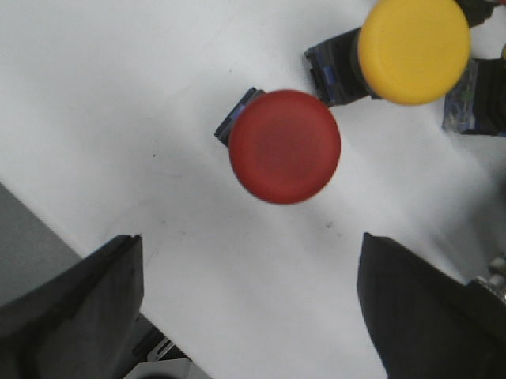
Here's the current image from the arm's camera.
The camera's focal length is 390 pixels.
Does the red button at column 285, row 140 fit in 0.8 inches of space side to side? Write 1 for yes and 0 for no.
0
